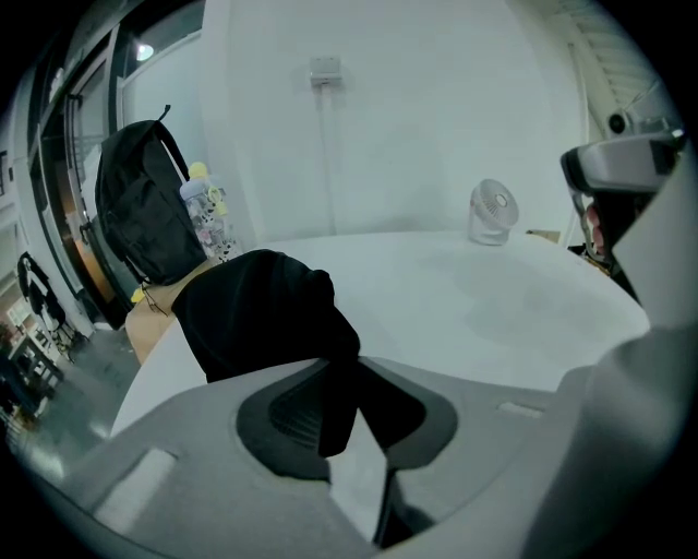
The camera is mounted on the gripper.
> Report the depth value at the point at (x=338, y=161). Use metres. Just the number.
0.426
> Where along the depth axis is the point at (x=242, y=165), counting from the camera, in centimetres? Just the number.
38.0
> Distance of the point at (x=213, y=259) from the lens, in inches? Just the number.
10.7
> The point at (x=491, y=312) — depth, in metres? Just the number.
0.200
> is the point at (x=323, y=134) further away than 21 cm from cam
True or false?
True
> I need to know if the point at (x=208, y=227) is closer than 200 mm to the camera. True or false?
False
